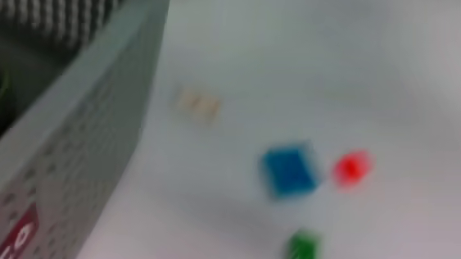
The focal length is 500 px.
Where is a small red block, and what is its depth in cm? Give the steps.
Position in the image: (350, 168)
Opposite edges: (347, 154), (358, 182)
Apparent size = sqrt((358 - 347)^2 + (182 - 154)^2) = 30 px
Physical size: about 2.4 cm
Distance from the camera = focal length * physical size / apparent size = 500 * 2.4 / 30 = 40.0 cm
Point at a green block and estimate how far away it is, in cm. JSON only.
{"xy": [303, 247], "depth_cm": 31.4}
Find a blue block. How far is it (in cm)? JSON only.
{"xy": [289, 171], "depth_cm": 35.3}
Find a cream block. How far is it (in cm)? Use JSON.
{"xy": [199, 103], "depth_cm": 38.5}
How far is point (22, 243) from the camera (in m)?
0.187
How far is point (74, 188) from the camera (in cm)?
21.9
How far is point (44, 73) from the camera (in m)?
0.371
